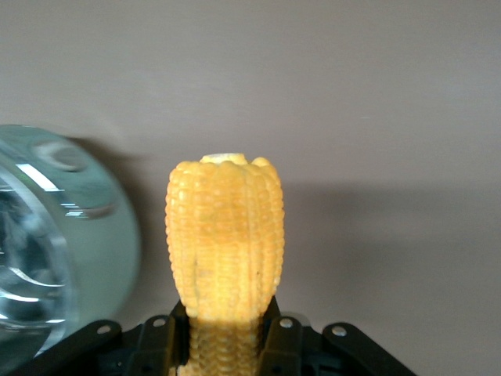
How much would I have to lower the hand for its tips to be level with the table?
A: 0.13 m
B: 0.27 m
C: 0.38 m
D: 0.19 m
D
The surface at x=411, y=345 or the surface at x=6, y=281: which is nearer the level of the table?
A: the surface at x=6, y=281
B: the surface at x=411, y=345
B
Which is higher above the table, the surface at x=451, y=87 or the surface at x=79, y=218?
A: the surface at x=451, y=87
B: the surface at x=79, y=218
B
